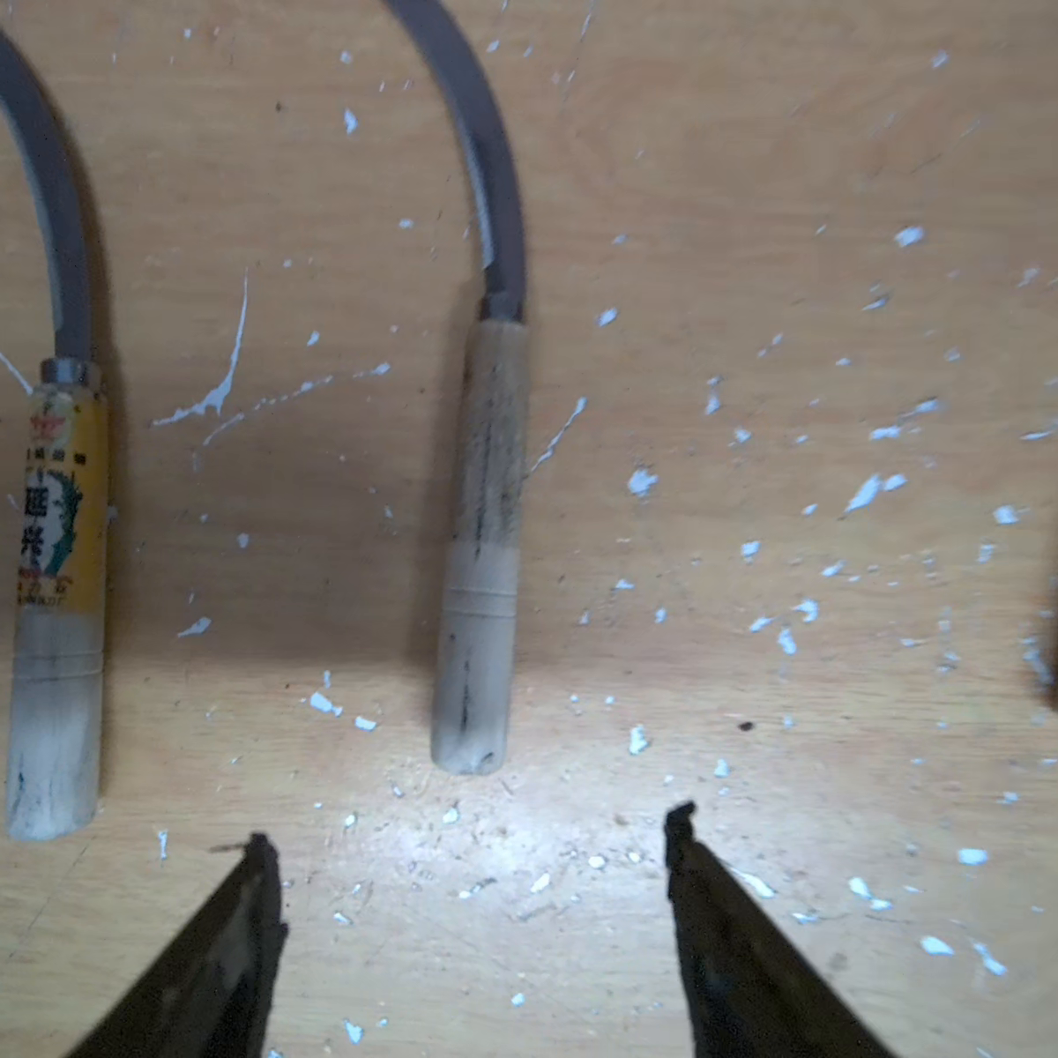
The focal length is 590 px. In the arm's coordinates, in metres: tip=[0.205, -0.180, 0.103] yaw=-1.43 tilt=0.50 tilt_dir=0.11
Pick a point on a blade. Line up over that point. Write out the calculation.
Blade: pixel (471, 122)
Going straight down, the gripper lands at: (459, 731)
Offset right in the picture: about 0.004 m
Offset up in the picture: about 0.179 m
Picture right, in the arm's axes = (cos(yaw), sin(yaw)) = (cos(-1.43), sin(-1.43)) = (0.140, -0.990)
Picture up, in the arm's axes = (-sin(yaw), cos(yaw)) = (0.990, 0.140)
Move = offset right * picture right + offset up * picture up = 0.004 * (0.140, -0.990) + 0.179 * (0.990, 0.140) = (0.178, 0.021) m
New position = tip + move = (0.205, -0.180) + (0.178, 0.021) = (0.383, -0.159) m
Length of the move = sqrt(0.178^2 + 0.021^2) = 0.179 m
Lined up before moving (within 0.02 m)? 0.179 >= 0.02, so no
